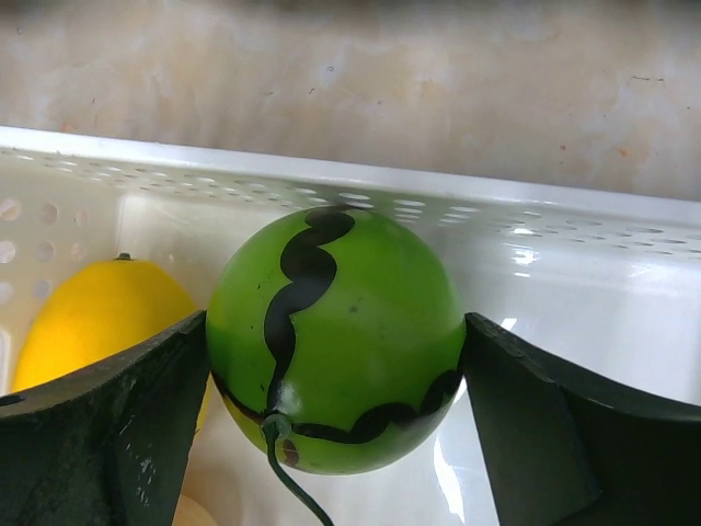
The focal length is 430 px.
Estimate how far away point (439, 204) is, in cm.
11.5
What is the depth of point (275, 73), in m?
0.189
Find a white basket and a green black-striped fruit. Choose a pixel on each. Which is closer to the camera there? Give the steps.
White basket: pixel (589, 274), depth ≈ 17.1 cm
Green black-striped fruit: pixel (336, 322), depth ≈ 10.3 cm
Depths: 10.3 < 17.1
Closer to the camera: green black-striped fruit
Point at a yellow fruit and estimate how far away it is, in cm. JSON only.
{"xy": [123, 300], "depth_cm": 14.7}
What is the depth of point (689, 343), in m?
0.168
